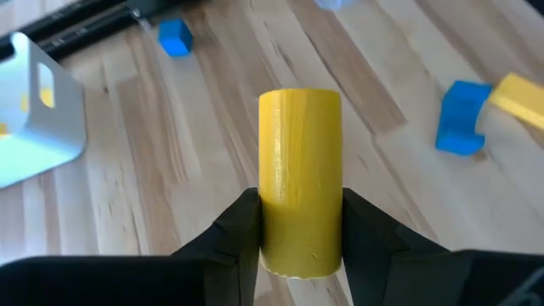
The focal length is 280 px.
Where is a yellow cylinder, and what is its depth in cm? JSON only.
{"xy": [299, 111], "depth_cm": 8.7}
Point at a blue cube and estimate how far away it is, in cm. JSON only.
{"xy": [174, 33], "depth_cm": 33.8}
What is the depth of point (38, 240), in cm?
30.9
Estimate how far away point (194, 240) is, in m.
0.066
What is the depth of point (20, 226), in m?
0.319
